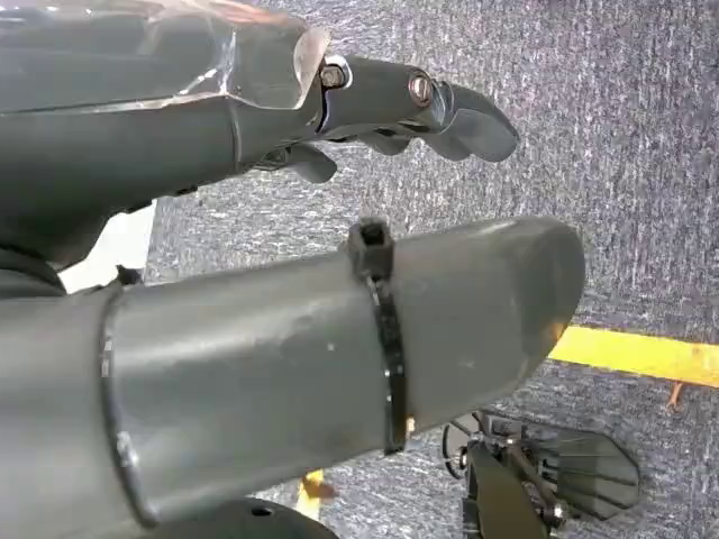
1. How much more distant than pixel (639, 396) is pixel (216, 228) (millimeters)? Leave out the unit.
469
2. What's the z-distance of pixel (579, 336) from the camera (millimeters)? Leave out the unit.
556
3. How big is the depth gap between pixel (543, 21) and pixel (575, 450) (millimeters)? Leave out the unit.
91
4. Is pixel (355, 202) nearer to the camera than pixel (543, 163), or the other way round?
pixel (543, 163)
